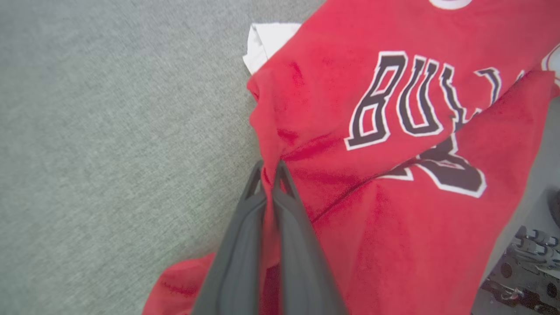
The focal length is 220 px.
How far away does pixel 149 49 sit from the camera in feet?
0.49

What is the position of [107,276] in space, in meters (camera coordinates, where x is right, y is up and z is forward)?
(-0.094, -0.070, 0.113)

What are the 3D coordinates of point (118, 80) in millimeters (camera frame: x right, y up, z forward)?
(-108, 47, 142)

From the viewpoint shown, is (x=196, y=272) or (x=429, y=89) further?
(x=429, y=89)

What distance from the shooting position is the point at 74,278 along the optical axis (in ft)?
0.36

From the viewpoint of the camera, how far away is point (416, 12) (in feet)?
0.50

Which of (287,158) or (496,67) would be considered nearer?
(287,158)

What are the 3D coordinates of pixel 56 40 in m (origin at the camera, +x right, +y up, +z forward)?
(-0.164, 0.082, 0.149)

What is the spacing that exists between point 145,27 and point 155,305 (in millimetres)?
182

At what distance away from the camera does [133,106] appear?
137 mm

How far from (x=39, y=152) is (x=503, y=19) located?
0.36 m

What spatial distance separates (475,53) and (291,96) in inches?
6.19

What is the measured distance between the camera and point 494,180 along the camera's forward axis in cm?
12.3

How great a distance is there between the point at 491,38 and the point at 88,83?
1.005 ft

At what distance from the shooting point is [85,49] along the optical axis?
0.483 ft

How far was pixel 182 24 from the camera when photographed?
157 millimetres

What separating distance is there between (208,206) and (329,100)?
93 millimetres

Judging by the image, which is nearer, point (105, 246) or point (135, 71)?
point (105, 246)

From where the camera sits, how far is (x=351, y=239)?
107 millimetres

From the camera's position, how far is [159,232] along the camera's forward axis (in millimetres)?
121

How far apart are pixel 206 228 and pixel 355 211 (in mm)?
84
